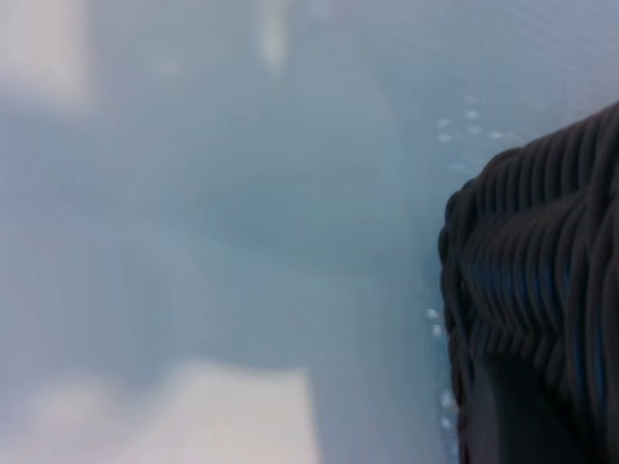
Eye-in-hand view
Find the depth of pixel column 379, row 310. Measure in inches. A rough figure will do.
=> About 7 inches
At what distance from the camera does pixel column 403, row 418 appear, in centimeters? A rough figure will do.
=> About 19 centimeters
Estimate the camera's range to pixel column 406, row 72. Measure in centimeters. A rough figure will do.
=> About 19 centimeters
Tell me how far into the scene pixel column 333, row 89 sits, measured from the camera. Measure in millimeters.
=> About 184 millimeters
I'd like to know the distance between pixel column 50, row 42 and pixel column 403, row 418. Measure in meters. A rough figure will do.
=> About 0.18 meters
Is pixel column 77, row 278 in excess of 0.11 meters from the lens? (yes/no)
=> Yes
